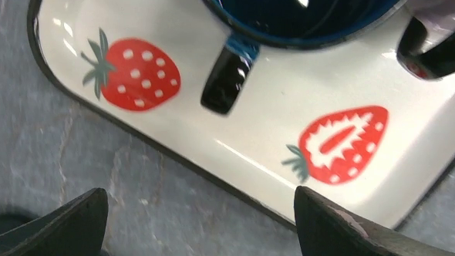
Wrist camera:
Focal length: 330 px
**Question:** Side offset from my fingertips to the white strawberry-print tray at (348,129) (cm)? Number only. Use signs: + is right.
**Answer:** 9.4

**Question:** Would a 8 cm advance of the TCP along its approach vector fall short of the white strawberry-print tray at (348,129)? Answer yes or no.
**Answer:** no

